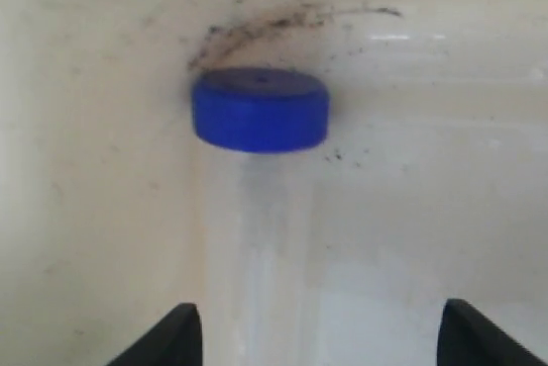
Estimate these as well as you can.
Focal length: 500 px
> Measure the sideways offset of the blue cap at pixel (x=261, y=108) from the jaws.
Something like 13 millimetres left.
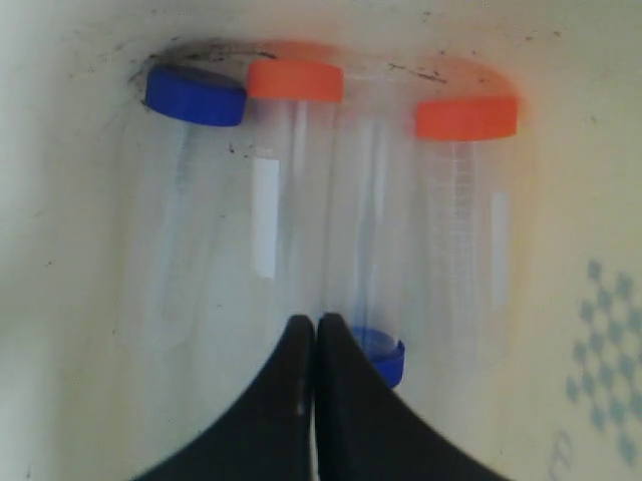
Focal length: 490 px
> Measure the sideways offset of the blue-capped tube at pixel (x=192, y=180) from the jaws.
Something like 50 millimetres left.
